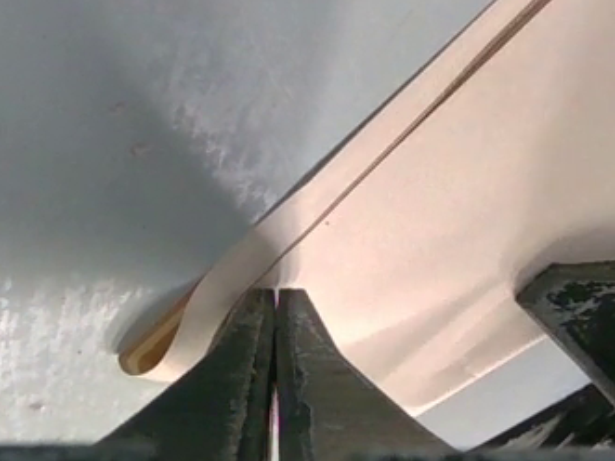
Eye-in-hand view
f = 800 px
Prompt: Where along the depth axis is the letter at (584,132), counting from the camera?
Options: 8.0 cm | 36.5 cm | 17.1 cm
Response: 17.1 cm

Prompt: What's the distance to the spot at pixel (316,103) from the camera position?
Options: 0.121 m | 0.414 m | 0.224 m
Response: 0.121 m

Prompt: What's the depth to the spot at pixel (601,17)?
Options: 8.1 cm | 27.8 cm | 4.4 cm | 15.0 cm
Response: 15.0 cm

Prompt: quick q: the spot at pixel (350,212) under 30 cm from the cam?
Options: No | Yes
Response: Yes

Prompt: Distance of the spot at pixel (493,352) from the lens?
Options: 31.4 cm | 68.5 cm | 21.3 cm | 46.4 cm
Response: 21.3 cm

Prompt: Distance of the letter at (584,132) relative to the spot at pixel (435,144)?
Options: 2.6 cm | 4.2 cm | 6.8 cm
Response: 4.2 cm

